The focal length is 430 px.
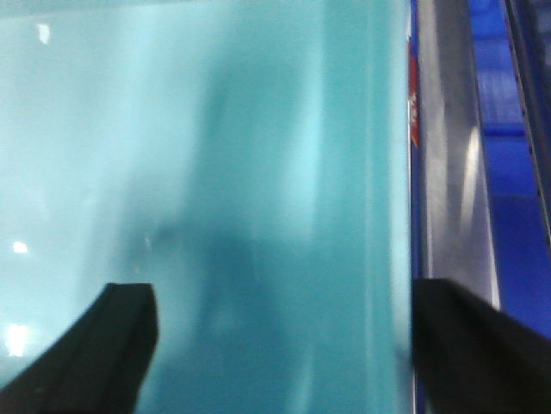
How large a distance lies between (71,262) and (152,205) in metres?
0.047

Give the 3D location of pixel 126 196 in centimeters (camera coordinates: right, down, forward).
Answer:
(-7.3, 0.2, 21.0)

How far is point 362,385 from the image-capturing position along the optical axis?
0.172m

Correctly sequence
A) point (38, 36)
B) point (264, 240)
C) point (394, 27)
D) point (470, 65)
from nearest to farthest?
1. point (394, 27)
2. point (264, 240)
3. point (38, 36)
4. point (470, 65)

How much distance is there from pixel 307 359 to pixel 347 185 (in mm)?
78

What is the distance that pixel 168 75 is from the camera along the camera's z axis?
8.82 inches

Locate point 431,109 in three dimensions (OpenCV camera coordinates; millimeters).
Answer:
(105, -56, 286)

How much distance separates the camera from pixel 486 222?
0.785 feet

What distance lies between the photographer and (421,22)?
1.029ft

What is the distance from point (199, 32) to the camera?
0.749ft

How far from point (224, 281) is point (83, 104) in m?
0.120

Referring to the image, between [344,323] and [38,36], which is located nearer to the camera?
[344,323]

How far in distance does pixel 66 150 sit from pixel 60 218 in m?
0.035

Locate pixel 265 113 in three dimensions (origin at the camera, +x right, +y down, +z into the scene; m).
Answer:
(-0.005, -0.040, 0.212)

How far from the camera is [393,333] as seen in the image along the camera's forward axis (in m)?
0.104

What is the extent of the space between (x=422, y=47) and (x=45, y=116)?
250 mm

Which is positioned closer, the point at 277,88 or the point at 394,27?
the point at 394,27

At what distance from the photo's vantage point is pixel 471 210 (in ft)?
0.817

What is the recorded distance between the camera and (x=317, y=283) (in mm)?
188

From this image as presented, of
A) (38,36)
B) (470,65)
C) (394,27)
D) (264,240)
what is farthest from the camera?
(470,65)

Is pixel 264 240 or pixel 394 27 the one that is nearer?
pixel 394 27

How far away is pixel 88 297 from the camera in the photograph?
19.9cm
